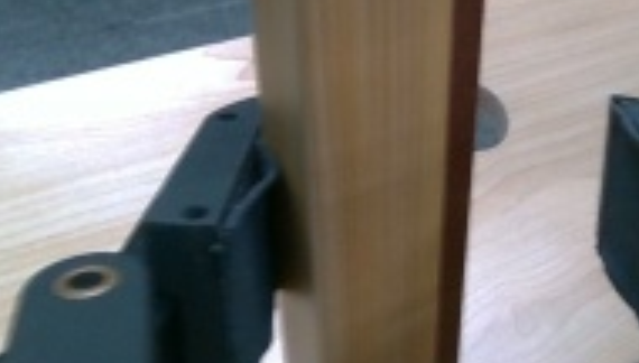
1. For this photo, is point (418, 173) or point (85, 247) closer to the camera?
point (418, 173)
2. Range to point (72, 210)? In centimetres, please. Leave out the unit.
30.3
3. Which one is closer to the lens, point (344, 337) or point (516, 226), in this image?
point (344, 337)
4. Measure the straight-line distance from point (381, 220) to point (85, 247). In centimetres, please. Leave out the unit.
23.6
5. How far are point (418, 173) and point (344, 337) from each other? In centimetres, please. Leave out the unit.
2.1
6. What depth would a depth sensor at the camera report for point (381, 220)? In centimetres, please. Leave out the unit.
7.9
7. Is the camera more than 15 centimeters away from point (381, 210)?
no
